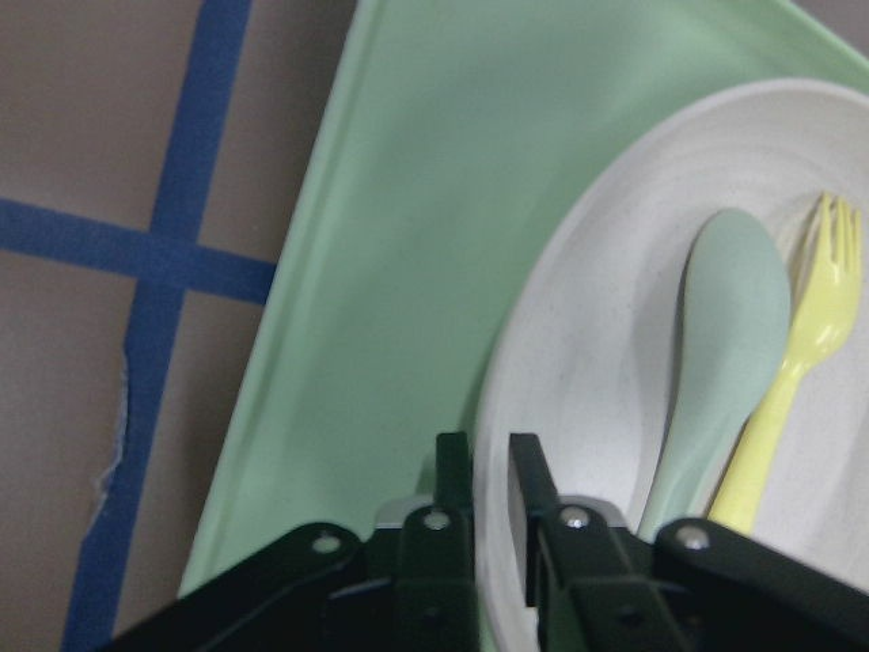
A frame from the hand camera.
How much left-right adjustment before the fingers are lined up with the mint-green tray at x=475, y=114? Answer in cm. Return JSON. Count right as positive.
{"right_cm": -0.4}
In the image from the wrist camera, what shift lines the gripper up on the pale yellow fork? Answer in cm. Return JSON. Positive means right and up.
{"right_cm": 10.2, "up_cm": 3.4}
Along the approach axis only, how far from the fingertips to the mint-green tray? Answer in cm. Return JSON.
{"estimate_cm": 1.7}
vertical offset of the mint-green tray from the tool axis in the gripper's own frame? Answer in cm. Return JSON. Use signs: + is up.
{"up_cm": 8.9}
